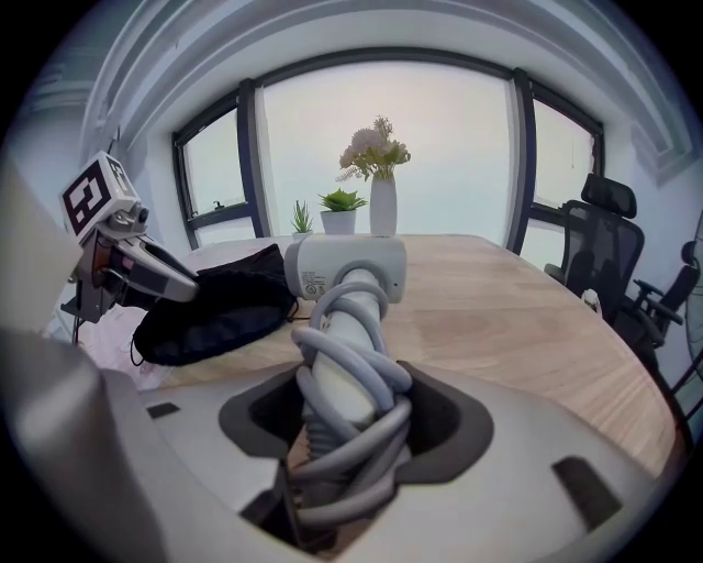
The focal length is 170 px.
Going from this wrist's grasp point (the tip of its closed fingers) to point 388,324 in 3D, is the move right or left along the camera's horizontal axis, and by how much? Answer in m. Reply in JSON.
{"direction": "right", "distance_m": 0.045}

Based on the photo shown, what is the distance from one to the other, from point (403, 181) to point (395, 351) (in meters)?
0.976

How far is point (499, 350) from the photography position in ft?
0.444

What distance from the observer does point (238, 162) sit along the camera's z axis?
88.7 cm

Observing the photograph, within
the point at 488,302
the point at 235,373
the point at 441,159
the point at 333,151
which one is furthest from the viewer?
the point at 333,151

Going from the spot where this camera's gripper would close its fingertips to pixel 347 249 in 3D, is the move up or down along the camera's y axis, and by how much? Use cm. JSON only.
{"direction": "up", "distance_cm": 7.9}

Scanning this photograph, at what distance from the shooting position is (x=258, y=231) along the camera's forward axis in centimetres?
103.6

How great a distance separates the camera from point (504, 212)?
0.791 meters

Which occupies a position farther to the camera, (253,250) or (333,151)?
(333,151)

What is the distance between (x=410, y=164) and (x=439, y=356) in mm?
1007

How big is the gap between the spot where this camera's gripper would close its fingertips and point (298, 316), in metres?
0.122

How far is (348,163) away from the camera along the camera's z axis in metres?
0.371

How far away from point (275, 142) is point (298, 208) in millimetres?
866

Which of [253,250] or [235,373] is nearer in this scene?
[235,373]

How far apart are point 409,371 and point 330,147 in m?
1.126

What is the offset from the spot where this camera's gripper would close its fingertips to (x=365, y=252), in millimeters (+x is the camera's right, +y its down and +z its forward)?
(15, -76, 23)

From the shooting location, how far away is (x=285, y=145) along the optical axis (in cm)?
83.6

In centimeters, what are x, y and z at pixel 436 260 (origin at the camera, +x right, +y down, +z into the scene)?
(18.5, -4.8, 35.4)

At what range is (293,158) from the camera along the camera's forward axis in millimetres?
875

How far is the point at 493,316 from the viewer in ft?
0.593

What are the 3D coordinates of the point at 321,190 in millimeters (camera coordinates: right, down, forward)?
(-211, -563, 951)

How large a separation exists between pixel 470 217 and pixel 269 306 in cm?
113.5

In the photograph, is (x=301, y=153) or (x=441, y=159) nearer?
(x=441, y=159)

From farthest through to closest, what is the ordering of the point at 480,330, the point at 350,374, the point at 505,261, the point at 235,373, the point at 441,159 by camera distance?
the point at 441,159, the point at 505,261, the point at 480,330, the point at 235,373, the point at 350,374

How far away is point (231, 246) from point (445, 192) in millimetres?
1145

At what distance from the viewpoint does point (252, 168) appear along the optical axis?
833mm

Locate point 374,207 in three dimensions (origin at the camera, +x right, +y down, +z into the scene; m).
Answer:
(0.050, -0.195, 0.415)
